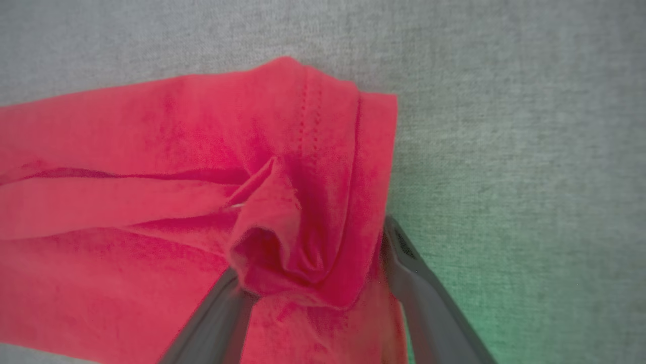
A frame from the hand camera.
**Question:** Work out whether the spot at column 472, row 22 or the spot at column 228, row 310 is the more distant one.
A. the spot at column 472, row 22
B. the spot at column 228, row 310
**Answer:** A

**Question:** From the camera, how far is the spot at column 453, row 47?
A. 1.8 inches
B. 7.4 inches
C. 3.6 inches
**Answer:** C

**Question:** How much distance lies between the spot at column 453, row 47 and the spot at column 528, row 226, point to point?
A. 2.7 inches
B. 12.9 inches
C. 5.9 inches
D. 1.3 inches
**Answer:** A

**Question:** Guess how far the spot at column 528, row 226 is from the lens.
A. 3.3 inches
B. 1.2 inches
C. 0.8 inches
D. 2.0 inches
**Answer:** A

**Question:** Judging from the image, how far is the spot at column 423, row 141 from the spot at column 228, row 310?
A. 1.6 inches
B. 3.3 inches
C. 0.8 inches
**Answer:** B

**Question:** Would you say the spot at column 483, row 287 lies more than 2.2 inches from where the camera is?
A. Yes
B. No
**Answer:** A

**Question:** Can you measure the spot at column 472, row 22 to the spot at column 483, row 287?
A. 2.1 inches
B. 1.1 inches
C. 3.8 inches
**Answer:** C

